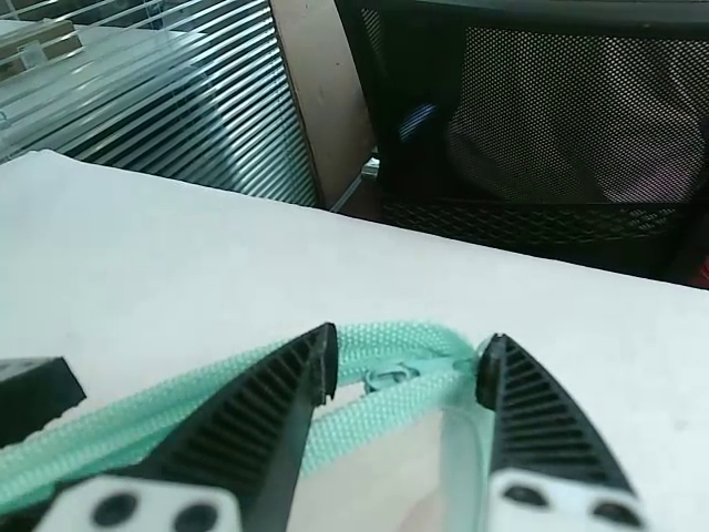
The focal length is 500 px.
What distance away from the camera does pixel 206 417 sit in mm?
94

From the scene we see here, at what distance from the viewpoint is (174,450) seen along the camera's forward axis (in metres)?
0.09

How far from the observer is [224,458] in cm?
8.7

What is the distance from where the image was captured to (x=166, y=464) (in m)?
0.08
